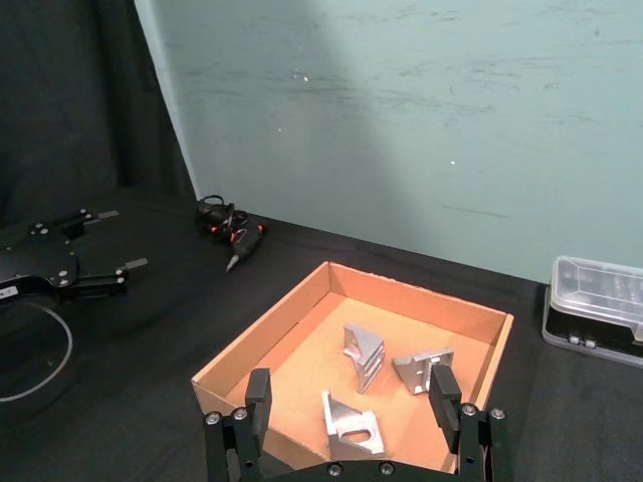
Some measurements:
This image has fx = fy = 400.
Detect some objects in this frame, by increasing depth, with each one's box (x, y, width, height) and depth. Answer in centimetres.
- silver metal bracket: [322, 391, 63, 69], 29.9 cm
- silver metal bracket: [393, 349, 61, 46], 31.5 cm
- silver metal bracket: [344, 324, 41, 70], 33.3 cm
- clear plastic case: [543, 256, 100, 111], 34.7 cm
- orange cardboard box: [193, 262, 320, 209], 39.8 cm
- black electric screwdriver: [226, 220, 39, 52], 54.0 cm

